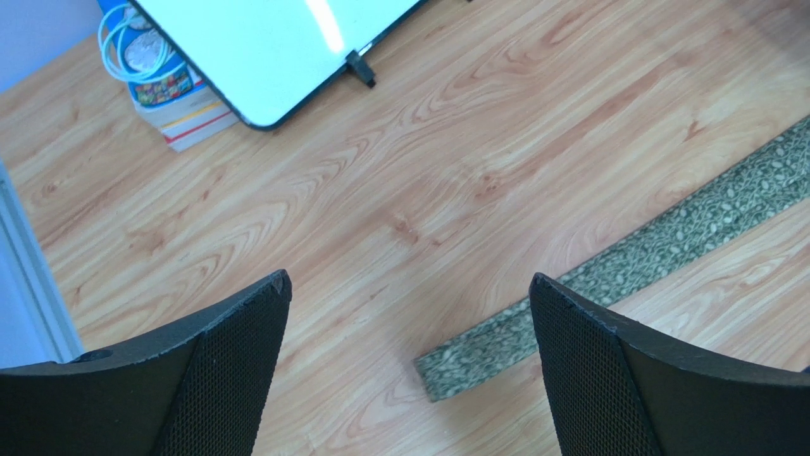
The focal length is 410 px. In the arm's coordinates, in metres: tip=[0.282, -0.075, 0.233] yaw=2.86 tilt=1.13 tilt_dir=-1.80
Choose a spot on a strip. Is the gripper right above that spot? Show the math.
Strip: pixel (760, 187)
Where the gripper would land: (442, 317)
Gap right in the image ≈ 0.282 m
Gap up in the image ≈ 0.111 m
Image right, in the arm's axes = (cos(yaw), sin(yaw)) = (cos(2.86), sin(2.86)) = (-0.961, 0.278)
Image up, in the arm's axes = (-sin(yaw), cos(yaw)) = (-0.278, -0.961)
Move = gap right × image right + gap up × image up = 0.282 × (-0.961, 0.278) + 0.111 × (-0.278, -0.961) = (-0.302, -0.028) m
Goal = tip + move = (0.282, -0.075) + (-0.302, -0.028) = (-0.020, -0.103) m
Distance to move = √((-0.302)² + (-0.028)²) = 0.303 m
Lined up (within 0.02 m)? 0.303 ≥ 0.02, so no
